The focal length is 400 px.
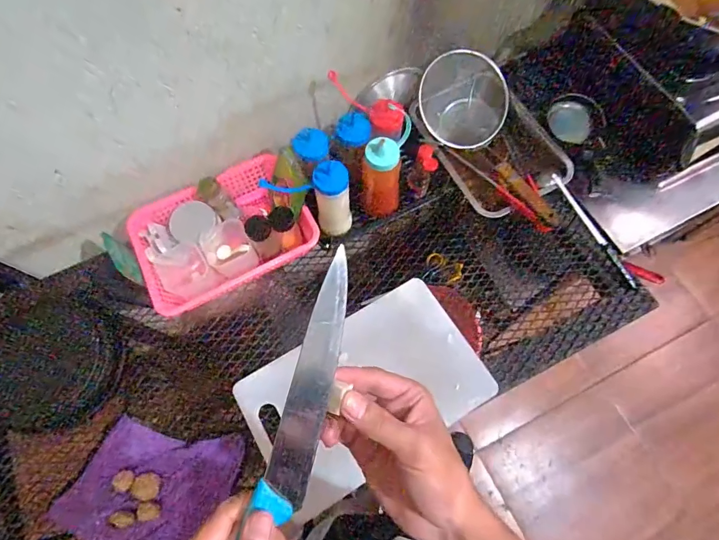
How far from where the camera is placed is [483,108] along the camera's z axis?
86.1cm

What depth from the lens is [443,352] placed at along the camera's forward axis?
731 millimetres

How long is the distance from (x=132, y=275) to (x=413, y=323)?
51.2cm

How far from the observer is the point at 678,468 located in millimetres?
1407

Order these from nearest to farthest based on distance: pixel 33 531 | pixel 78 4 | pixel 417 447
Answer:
pixel 417 447 → pixel 78 4 → pixel 33 531

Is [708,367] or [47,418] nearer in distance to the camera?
[47,418]

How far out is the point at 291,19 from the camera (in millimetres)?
629

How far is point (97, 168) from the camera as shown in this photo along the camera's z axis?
72.3 centimetres

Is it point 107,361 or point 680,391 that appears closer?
point 107,361

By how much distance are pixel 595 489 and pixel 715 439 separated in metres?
0.479

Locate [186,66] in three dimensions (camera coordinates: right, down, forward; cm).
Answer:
(-27.3, -32.1, 63.3)

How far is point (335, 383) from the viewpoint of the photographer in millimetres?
276

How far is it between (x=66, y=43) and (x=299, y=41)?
329mm

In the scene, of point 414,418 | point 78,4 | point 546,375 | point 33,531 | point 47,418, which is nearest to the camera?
point 414,418

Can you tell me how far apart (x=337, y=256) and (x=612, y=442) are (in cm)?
161.6

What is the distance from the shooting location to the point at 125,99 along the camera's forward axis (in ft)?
2.091

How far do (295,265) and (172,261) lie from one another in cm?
23.0

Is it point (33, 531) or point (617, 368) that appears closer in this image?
point (33, 531)

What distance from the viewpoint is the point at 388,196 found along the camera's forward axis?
79.7cm

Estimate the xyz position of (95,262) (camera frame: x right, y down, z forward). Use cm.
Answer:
(-53.5, -1.5, 80.3)

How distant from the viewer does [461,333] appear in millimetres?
738

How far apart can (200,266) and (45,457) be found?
0.417 m

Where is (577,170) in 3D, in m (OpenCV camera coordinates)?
(0.457, -0.207, 0.861)
